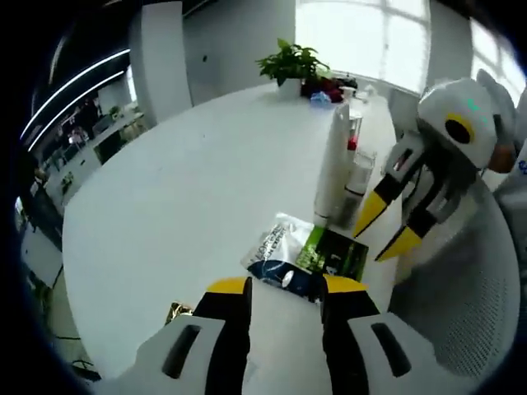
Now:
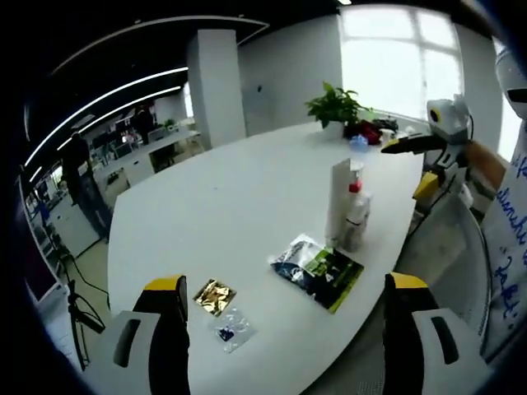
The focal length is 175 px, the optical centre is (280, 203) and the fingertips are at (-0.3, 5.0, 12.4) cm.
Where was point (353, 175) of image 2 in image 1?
[350, 127]
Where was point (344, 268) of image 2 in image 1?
[346, 254]
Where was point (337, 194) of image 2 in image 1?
[335, 152]
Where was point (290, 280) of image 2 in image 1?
[280, 286]
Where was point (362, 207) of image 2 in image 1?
[367, 171]
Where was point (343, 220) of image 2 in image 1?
[340, 190]
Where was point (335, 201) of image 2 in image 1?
[332, 162]
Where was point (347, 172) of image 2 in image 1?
[346, 121]
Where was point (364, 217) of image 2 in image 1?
[366, 184]
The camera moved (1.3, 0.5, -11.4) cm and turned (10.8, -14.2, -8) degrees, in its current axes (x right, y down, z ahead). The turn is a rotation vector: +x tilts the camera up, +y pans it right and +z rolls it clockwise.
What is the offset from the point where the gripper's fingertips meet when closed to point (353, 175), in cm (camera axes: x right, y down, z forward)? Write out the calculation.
In image 1: (350, 127)
Lens distortion: significant, but it mostly cancels in the depth
With the camera's turn undone = (350, 127) rotated by (-10.8, 14.2, 8) degrees = (410, 170)
Parallax in x = 410 − 353 = 57 px
Pixels from centre = 410 − 280 = 130 px
Depth = (focal length × move right − pixels from centre × move ahead) ÷ parallax = (175 × 1.3 − 130 × (-11.4)) ÷ 57 = (227.5 − (-1482)) ÷ 57 = 1709.5 ÷ 57 = 30.0 cm
Right of the camera ≈ 13.4 cm
Down from the camera ≈ -5.1 cm
From the fingertips = (right, down, depth) − fingertips = (13.4, -5.1, 30.0) − (-0.3, 5.0, 12.4) = (13.7, -10.1, 17.6) cm
Would the fingertips close on that exact spot? no
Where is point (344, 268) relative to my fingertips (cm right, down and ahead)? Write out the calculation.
In image 1: (346, 254)
Lens distortion: small
With the camera's turn undone = (346, 254) rotated by (-10.8, 14.2, 8) degrees = (398, 318)
Parallax in x = 398 − 344 = 54 px
Pixels from centre = 398 − 280 = 118 px
Depth = (focal length × move right − pixels from centre × move ahead) ÷ parallax = (175 × 1.3 − 118 × (-11.4)) ÷ 54 = (227.5 − (-1345.2)) ÷ 54 = 1572.7 ÷ 54 = 29.1 cm
Right of the camera ≈ 11.7 cm
Down from the camera ≈ 12.1 cm
From the fingertips = (right, down, depth) − fingertips = (11.7, 12.1, 29.1) − (-0.3, 5.0, 12.4) = (12.0, 7.1, 16.7) cm
Would the fingertips close on that exact spot? no
